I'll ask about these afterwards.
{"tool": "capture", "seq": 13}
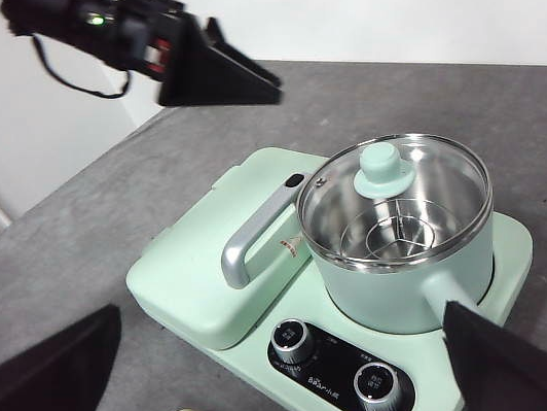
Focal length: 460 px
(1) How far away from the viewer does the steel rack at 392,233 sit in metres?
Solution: 0.404
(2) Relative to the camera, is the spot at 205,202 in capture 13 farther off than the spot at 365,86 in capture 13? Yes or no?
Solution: No
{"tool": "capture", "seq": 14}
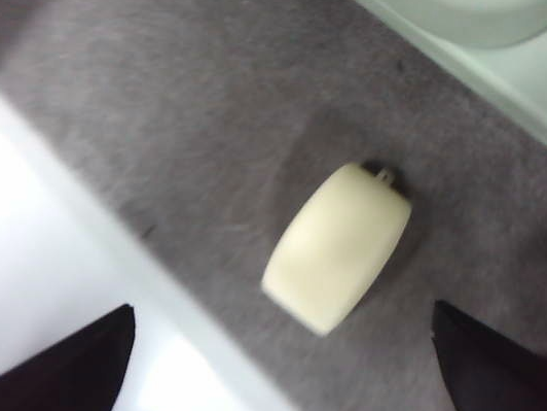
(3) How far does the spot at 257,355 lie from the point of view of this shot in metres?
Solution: 0.217
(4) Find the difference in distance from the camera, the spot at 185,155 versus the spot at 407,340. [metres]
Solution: 0.036
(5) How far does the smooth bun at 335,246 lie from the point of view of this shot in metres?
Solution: 0.162
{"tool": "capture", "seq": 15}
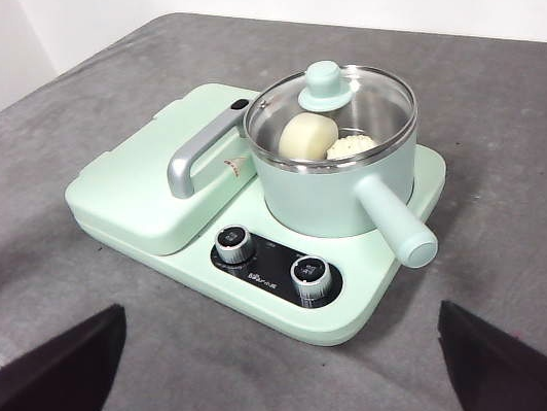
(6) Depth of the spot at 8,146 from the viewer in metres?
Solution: 0.777
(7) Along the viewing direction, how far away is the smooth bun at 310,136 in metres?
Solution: 0.439
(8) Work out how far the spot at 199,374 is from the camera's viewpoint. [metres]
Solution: 0.413
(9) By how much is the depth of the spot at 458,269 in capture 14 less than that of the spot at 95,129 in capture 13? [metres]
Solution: 1.420
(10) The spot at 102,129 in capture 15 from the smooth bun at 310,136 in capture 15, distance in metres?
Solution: 0.457
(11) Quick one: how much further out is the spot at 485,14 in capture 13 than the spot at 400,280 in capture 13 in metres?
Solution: 0.370
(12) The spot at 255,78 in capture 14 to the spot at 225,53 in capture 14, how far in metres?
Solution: 0.020
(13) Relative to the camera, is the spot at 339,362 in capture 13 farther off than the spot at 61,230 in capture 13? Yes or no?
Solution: No
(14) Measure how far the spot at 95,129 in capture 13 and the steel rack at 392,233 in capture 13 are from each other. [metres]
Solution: 1.427
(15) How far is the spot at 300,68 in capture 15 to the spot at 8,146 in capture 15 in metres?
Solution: 0.503
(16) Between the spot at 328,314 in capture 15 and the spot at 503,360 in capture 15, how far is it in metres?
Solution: 0.285
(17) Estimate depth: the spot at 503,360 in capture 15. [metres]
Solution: 0.090
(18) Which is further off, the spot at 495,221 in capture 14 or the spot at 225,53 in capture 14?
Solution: spot at 225,53 in capture 14
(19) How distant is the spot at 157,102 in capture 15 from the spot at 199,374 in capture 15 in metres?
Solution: 0.523
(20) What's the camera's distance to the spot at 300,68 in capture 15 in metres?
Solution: 0.798
